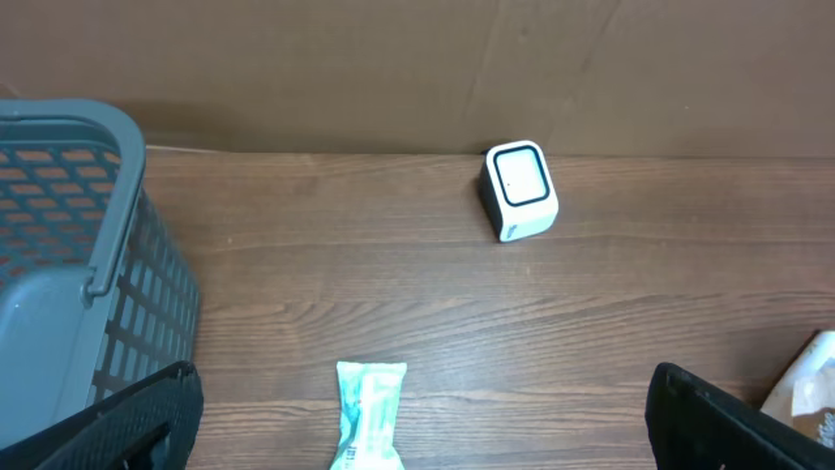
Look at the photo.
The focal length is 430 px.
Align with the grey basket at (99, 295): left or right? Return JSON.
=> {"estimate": "left"}
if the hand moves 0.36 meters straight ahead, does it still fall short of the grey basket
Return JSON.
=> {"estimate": false}
